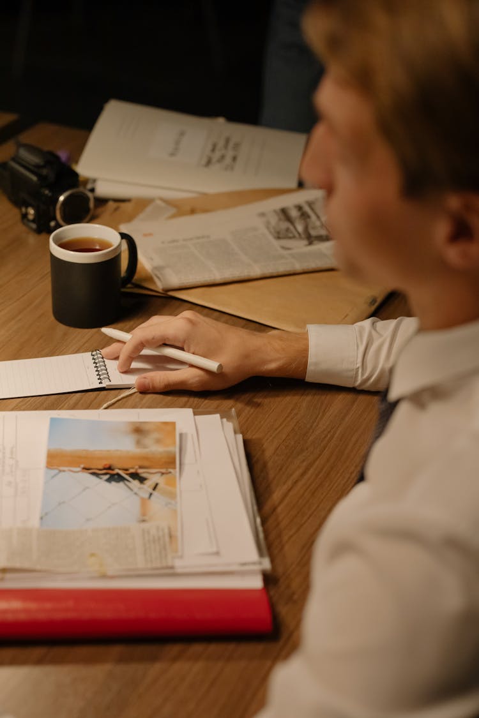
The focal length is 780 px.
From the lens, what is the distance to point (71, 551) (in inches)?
29.0

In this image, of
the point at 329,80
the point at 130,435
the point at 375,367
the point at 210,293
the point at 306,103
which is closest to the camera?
the point at 329,80

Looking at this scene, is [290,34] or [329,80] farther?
[290,34]

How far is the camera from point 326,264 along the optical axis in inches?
53.0

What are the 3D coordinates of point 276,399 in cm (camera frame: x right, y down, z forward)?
(5, 5, 104)

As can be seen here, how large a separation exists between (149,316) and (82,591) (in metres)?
0.57

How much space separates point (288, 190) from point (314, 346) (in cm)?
62

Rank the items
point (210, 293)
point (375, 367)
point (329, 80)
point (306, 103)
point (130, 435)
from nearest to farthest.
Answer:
point (329, 80) → point (130, 435) → point (375, 367) → point (210, 293) → point (306, 103)

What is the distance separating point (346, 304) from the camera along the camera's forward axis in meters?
1.25

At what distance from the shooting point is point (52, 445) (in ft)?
2.83

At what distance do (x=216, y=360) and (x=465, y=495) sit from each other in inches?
22.3

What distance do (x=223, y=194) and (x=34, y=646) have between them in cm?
106

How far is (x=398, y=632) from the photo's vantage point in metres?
0.51

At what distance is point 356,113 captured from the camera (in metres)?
0.55

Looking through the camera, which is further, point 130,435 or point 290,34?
point 290,34

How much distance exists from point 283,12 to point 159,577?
183 cm

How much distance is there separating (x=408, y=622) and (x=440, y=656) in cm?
3

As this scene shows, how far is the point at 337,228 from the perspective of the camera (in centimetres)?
62

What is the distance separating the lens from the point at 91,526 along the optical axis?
77 cm

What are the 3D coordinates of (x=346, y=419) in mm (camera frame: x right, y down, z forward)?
(138, 79, 1015)

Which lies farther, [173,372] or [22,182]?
[22,182]

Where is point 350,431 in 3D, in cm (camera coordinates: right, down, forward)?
(14, 9, 99)

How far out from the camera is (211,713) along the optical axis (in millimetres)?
641
